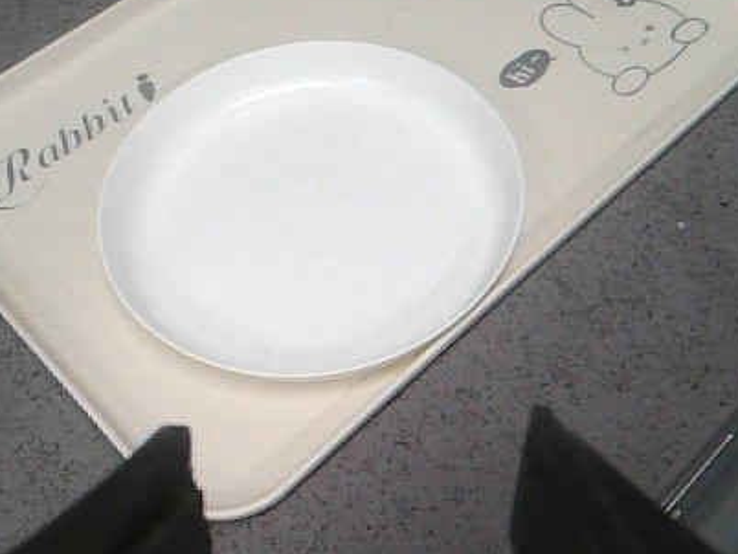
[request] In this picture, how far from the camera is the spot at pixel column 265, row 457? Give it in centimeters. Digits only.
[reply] 34.2
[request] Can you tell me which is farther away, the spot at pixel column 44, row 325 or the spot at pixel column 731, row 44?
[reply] spot at pixel column 731, row 44
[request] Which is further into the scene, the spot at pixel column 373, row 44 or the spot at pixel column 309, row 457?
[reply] spot at pixel column 373, row 44
